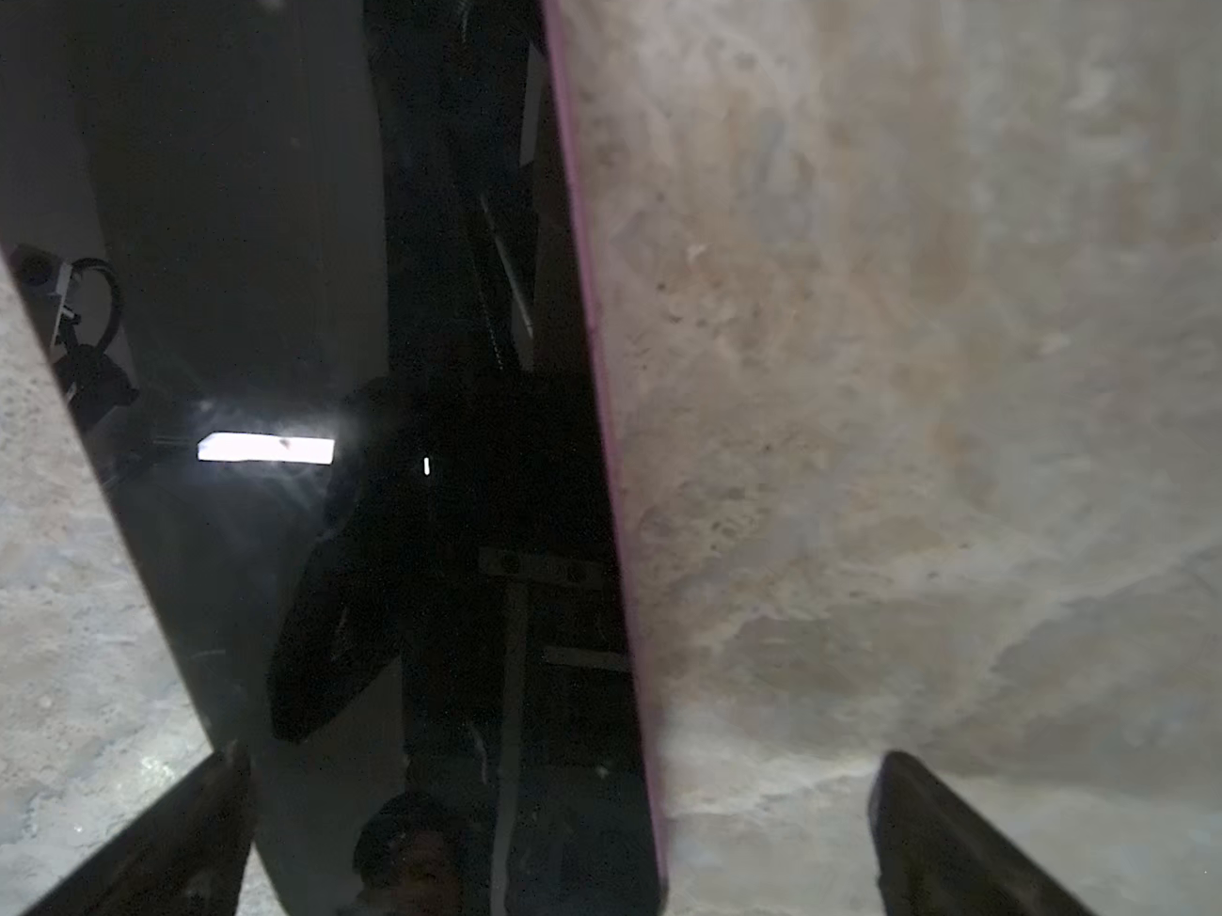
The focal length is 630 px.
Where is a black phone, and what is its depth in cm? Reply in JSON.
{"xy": [424, 587], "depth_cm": 9.5}
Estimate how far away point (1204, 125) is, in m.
0.07
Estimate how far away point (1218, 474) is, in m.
0.08
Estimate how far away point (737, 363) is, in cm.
8.3
